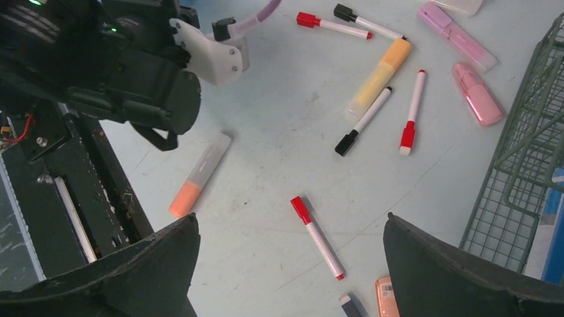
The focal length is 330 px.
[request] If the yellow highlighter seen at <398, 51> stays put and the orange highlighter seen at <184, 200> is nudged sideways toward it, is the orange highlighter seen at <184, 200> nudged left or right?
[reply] Right.
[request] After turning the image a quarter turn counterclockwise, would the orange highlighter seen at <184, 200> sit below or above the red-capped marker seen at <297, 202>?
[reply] Below.
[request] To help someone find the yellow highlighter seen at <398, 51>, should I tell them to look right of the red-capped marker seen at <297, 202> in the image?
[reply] Yes.
